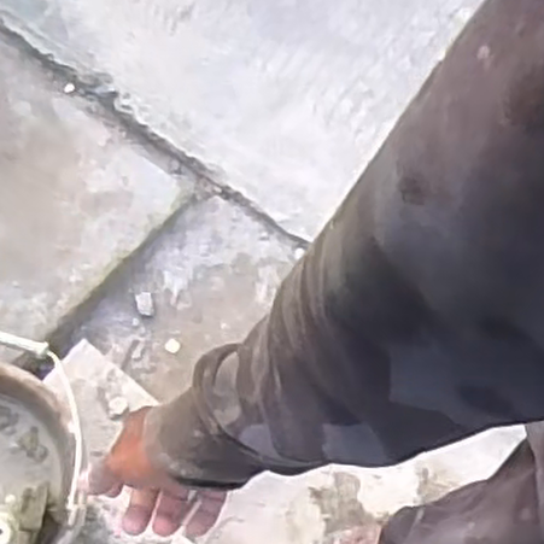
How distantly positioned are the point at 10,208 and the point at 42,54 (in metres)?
0.258

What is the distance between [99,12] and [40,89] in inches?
7.19

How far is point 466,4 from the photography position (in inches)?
61.98

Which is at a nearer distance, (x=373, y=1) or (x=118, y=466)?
(x=118, y=466)

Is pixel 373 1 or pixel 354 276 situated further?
pixel 373 1

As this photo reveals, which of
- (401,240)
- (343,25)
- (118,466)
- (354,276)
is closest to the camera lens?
(401,240)

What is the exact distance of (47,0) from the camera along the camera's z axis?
1500 mm

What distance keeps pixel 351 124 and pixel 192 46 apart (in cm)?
27.9

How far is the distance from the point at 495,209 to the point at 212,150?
1.087m

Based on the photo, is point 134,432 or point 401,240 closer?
point 401,240

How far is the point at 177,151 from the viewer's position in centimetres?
136.1

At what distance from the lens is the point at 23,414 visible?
102.6cm

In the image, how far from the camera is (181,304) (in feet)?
4.270

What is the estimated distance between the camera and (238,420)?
46.9 centimetres

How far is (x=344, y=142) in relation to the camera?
1468 millimetres

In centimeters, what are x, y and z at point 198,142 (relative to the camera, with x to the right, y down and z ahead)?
(-10.9, -18.9, 135.2)

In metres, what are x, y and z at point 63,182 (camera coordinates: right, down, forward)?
(-0.307, -0.130, 1.338)

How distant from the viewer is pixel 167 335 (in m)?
1.284

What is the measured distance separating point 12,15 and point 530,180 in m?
1.325

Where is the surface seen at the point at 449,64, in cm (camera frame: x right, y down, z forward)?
(5.8, -6.7, 30.3)

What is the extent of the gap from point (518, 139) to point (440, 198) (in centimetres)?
4.2

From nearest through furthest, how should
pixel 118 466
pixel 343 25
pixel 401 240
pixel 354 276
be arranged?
pixel 401 240 → pixel 354 276 → pixel 118 466 → pixel 343 25

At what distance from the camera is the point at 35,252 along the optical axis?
1321 mm
